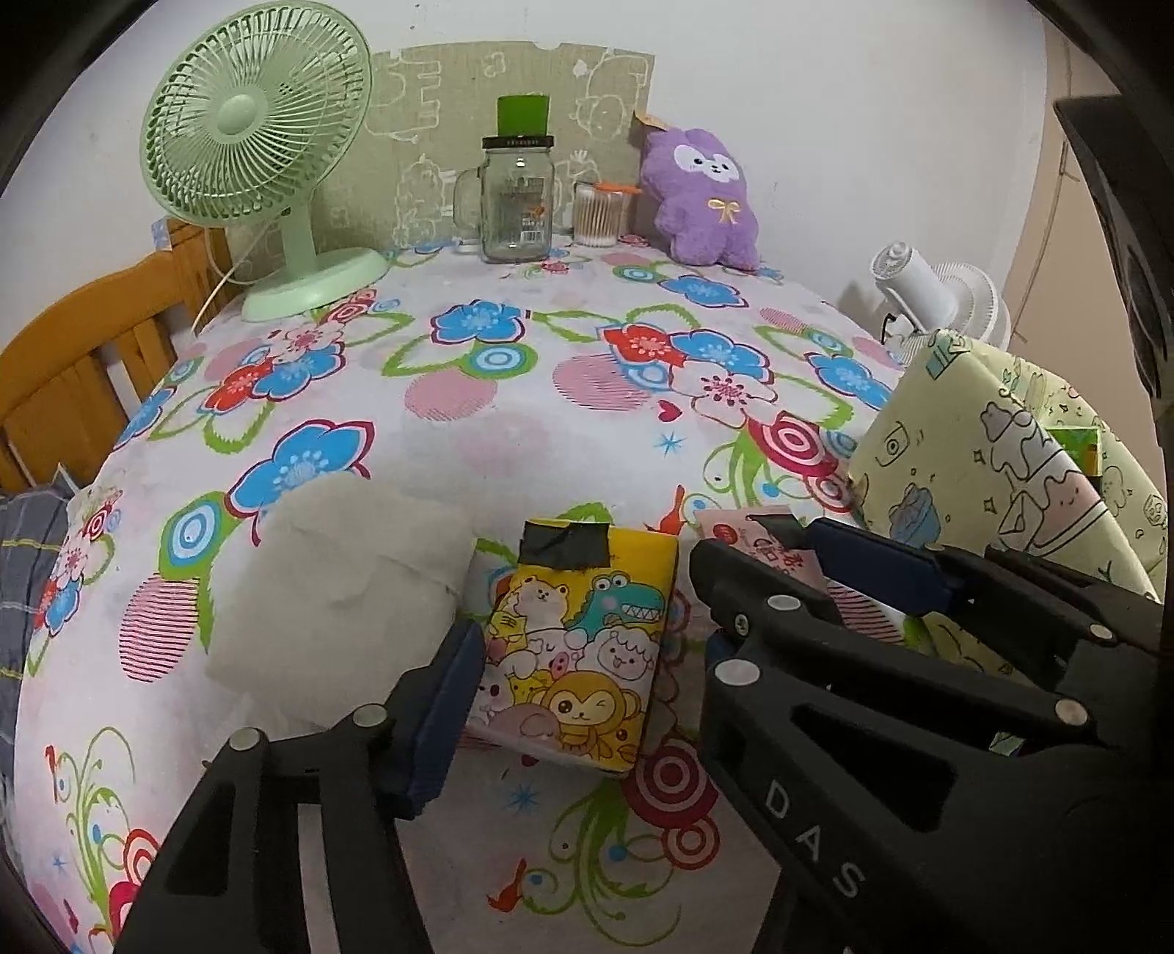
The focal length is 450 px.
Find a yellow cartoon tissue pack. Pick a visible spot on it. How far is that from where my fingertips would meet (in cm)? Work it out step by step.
Where the fingertips would meet: pixel (590, 630), depth ~ 13.1 cm
Yellow cartoon tissue pack: pixel (588, 624), depth ~ 12.5 cm
Forward = object depth - fingertip depth = 12.5 - 13.1 = -0.6 cm
Right of the fingertips ~ -0.1 cm
Down from the fingertips ~ -0.3 cm
Total distance = sqrt(forward**2 + right**2 + down**2) = sqrt((-0.6)**2 + (-0.1)**2 + (-0.3)**2) = 0.7 cm
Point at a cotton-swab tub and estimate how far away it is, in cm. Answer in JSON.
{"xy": [599, 213], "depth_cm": 45.2}
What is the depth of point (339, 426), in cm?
21.8
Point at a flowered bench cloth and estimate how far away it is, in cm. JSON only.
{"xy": [514, 412], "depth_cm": 23.1}
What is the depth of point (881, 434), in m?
0.17
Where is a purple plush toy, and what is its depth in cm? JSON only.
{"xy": [705, 199], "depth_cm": 41.9}
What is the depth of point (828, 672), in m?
0.07
